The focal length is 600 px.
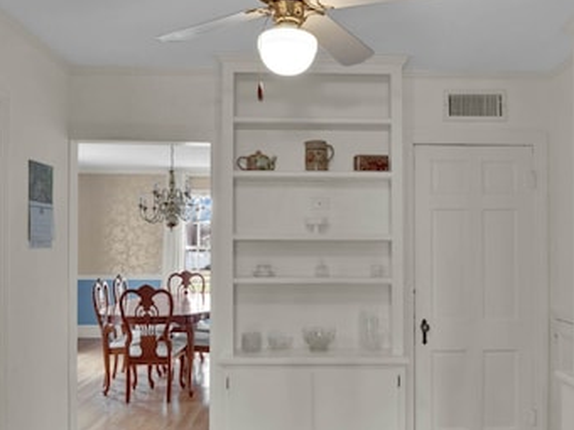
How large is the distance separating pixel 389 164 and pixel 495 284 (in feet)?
3.44

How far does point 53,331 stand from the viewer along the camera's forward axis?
144 inches

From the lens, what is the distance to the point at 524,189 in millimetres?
3884

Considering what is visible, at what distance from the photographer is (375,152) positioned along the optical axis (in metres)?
3.92

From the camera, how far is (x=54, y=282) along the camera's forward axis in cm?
371

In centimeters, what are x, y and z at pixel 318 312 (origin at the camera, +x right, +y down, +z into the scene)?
(20, 63, 383)

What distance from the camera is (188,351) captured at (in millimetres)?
5569

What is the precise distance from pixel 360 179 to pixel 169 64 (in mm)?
1387

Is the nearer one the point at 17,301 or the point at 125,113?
the point at 17,301

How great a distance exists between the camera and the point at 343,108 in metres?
3.92

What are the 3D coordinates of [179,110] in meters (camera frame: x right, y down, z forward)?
(-0.68, -0.66, 3.99)

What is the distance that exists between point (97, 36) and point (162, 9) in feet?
1.92

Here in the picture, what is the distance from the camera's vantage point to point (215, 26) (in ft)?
7.39

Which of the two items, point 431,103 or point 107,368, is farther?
point 107,368

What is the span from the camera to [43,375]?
3510mm

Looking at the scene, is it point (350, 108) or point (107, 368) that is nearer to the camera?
point (350, 108)

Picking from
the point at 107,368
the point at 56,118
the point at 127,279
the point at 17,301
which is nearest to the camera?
the point at 17,301

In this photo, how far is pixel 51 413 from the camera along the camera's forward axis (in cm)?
361

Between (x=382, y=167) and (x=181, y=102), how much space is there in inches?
53.3

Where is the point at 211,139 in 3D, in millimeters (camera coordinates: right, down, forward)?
(-470, -475, 3918)

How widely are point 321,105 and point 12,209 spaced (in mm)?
1910

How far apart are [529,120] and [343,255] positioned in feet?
4.97

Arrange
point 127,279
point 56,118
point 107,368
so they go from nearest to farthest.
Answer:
point 56,118, point 107,368, point 127,279
